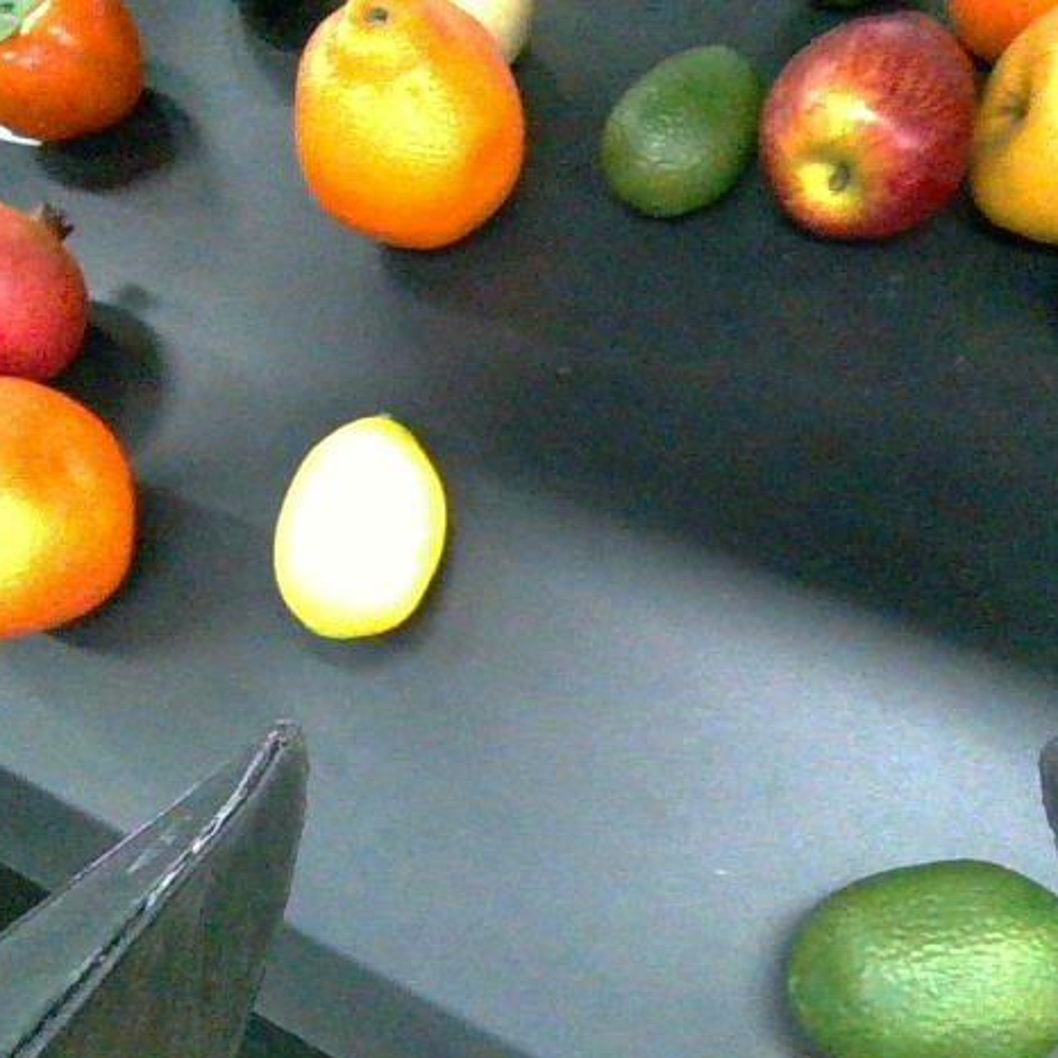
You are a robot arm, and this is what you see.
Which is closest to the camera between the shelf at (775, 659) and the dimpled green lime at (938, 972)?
Should be the dimpled green lime.
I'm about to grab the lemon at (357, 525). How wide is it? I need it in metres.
About 0.058 m, judging by the image.
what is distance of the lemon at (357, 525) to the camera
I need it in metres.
About 0.297 m.
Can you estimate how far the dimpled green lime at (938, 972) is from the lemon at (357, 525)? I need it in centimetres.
I'd say 21.3 cm.
